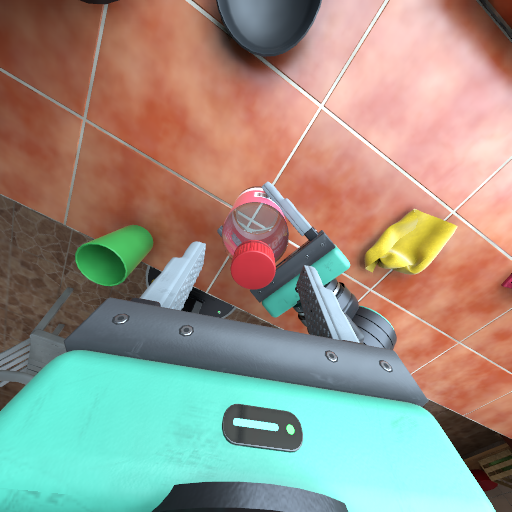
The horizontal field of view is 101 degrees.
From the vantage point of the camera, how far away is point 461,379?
577mm

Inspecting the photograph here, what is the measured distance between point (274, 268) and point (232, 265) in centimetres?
3.1

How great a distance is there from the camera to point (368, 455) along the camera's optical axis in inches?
1.90

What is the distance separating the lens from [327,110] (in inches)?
12.10

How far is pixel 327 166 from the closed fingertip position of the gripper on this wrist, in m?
0.263

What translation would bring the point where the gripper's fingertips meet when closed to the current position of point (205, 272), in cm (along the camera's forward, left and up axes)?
(27.3, 10.4, -2.8)

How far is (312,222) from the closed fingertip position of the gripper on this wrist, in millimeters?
253

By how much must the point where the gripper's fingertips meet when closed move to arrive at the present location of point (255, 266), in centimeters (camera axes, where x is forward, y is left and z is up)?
(-1.2, -0.2, -0.1)

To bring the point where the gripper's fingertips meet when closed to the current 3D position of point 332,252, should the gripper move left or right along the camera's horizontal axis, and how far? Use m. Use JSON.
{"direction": "right", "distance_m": 0.084}

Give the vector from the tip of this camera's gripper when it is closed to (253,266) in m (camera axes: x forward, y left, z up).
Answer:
(-0.012, 0.000, -0.001)

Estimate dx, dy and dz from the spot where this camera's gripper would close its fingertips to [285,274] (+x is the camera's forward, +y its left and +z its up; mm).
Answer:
(74, -36, -14)

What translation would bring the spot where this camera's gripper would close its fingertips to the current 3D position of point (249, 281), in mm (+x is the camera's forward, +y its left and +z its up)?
(-7, 3, -12)

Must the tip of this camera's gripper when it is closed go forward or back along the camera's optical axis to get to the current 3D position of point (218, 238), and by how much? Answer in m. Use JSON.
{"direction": "forward", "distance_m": 0.238}

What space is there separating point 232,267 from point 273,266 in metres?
0.030

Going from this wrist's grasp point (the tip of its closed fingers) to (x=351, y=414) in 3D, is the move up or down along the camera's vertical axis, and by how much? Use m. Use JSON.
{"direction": "down", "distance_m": 0.035}

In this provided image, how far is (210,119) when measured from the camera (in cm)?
31.5

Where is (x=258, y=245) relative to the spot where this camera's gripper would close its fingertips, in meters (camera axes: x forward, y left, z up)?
(-0.009, -0.004, 0.015)

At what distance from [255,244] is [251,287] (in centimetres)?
3.3

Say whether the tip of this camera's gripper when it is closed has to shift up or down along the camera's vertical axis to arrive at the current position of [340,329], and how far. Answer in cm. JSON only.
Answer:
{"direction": "down", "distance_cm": 3.0}

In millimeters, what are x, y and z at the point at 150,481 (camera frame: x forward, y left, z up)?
(37, 19, -41)
